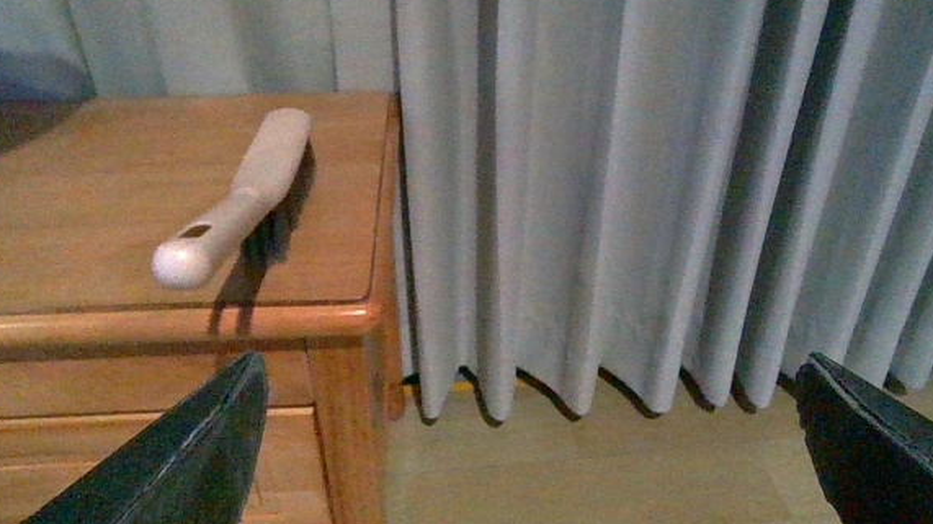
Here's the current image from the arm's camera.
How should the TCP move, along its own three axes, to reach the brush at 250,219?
Left by 14.2 cm, down by 11.8 cm and forward by 26.3 cm
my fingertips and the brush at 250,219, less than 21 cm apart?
No
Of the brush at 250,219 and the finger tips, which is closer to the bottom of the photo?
The finger tips
